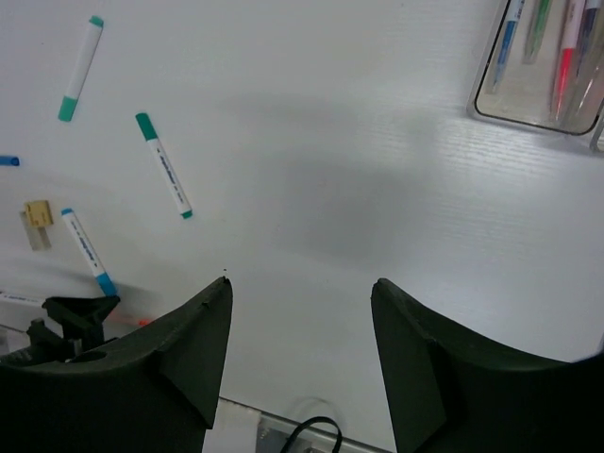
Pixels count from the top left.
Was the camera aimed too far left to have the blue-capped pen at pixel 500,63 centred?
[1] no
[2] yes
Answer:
[2] yes
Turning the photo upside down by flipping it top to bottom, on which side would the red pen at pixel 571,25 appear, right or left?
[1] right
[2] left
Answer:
[1] right
